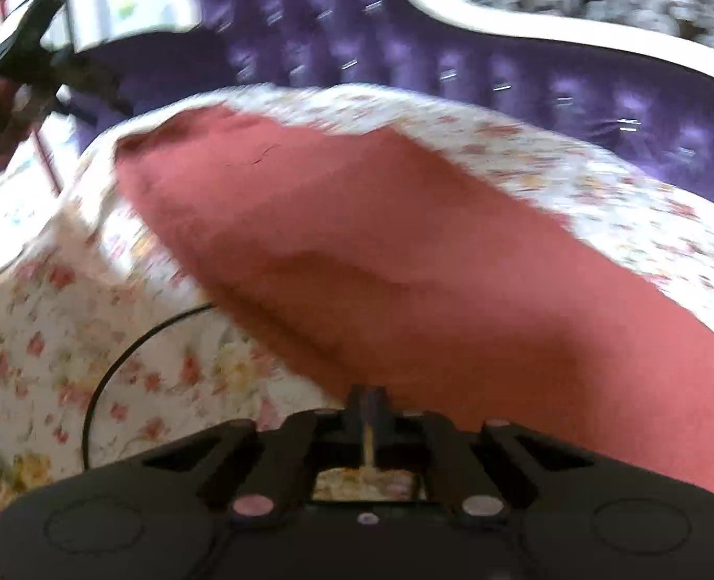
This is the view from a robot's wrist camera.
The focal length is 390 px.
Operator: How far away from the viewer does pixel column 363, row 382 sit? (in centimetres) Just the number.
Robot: 17.3
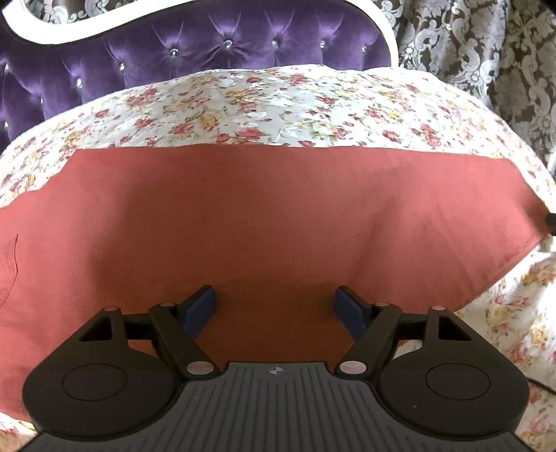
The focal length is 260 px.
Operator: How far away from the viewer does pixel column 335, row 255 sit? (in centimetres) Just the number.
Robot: 16.8
